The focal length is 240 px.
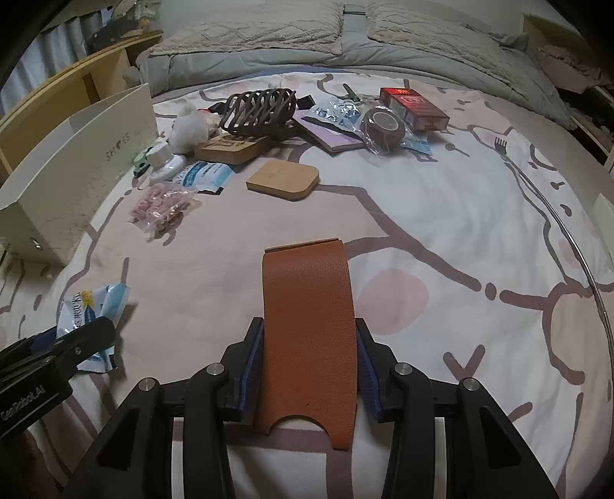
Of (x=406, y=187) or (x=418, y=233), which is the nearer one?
(x=418, y=233)

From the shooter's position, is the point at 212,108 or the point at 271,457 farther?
the point at 212,108

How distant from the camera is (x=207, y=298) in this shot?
138 mm

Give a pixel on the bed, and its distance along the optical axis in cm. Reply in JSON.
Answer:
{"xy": [441, 215], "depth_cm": 16.7}

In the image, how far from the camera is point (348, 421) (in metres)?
0.09

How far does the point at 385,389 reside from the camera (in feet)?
0.23

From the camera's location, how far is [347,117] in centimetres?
23.5

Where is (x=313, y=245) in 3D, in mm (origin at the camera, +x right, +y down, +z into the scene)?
(3, -10, 125)

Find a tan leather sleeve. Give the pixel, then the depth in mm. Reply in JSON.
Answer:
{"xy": [309, 338], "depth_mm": 103}

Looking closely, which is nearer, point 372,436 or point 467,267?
point 372,436

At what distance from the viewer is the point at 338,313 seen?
10.6 centimetres

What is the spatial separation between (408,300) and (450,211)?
9.7 centimetres

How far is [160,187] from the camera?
0.20 meters

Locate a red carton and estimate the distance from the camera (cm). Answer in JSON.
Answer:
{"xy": [413, 108], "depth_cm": 21.7}

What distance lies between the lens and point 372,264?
14.6 cm

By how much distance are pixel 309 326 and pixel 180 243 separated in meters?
0.13

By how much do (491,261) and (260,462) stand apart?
0.645 feet

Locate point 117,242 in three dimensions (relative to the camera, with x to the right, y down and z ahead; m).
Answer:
(-0.186, -0.022, 0.174)

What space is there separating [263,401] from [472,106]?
59.2 centimetres

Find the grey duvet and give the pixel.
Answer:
(249,61)

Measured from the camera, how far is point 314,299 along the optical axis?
0.11m
